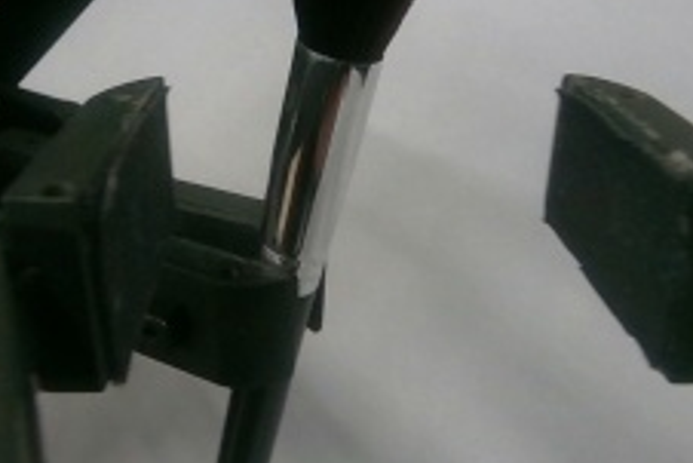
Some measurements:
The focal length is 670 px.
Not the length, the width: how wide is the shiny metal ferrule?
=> ~0.5 inches.
